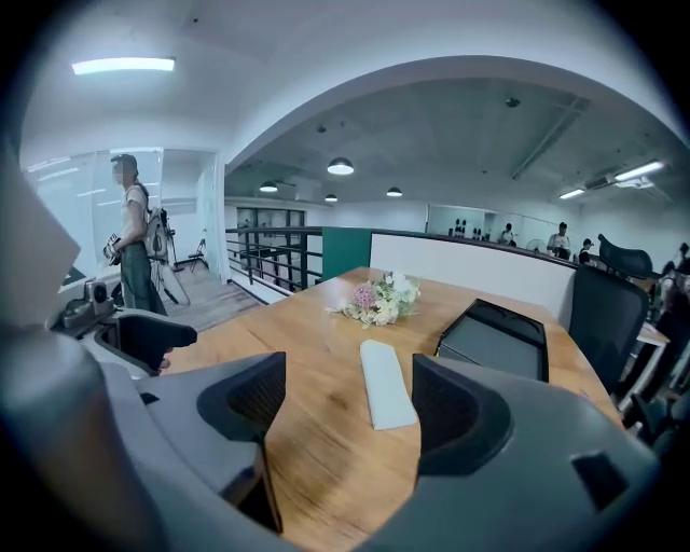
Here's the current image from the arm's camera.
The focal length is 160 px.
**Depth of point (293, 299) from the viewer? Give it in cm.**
54.7 cm

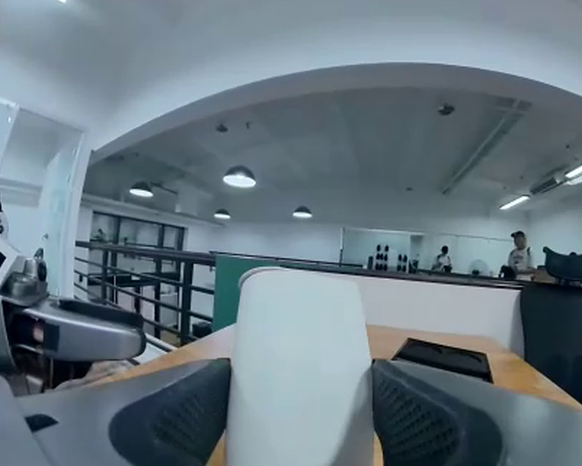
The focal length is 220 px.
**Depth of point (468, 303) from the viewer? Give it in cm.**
70.8 cm

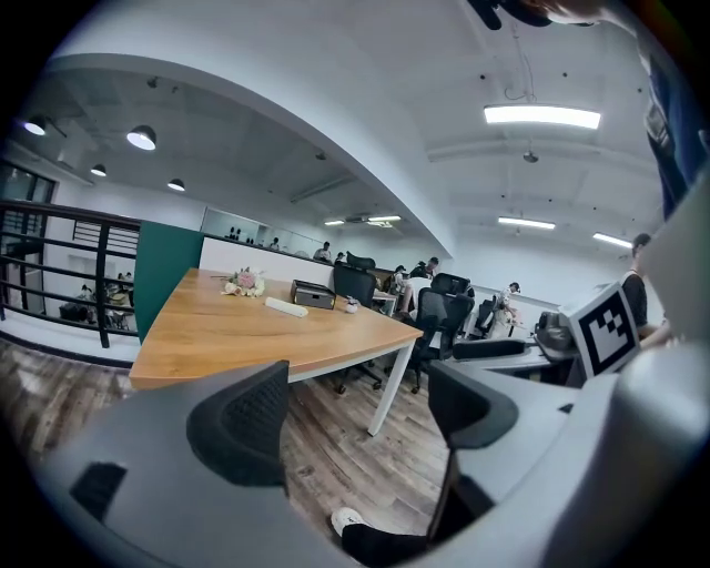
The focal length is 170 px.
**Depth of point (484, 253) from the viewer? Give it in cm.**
414.8 cm

